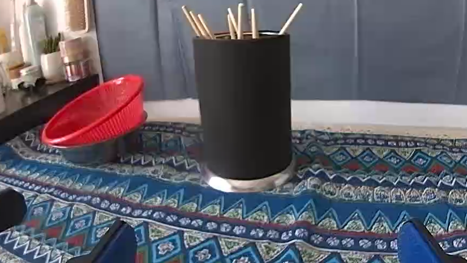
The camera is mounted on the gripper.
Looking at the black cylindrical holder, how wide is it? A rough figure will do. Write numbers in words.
four inches
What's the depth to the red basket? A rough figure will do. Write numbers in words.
fifteen inches
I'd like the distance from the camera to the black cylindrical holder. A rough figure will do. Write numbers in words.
thirteen inches
